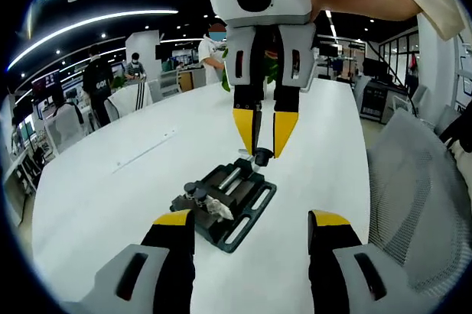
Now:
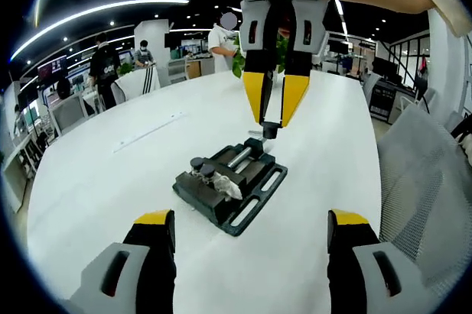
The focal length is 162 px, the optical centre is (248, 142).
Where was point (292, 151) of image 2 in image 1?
[281, 167]
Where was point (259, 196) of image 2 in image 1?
[250, 215]
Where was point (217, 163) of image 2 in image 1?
[209, 186]
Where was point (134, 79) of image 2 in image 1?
[126, 94]
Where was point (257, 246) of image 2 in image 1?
[250, 260]
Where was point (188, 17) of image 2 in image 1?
[178, 27]
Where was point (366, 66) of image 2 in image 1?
[356, 67]
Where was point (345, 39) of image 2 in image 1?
[334, 41]
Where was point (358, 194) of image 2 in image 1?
[346, 206]
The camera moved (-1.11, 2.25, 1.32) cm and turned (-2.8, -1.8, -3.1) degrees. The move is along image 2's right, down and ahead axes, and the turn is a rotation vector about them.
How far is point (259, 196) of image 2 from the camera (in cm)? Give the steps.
Same point in image 1: (250, 215)
Lens distortion: too large to triangulate
Depth by eye ≈ 22.3 cm
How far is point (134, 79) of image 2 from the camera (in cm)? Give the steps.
Same point in image 1: (126, 94)
Lens distortion: too large to triangulate
Depth by eye ≈ 81.1 cm
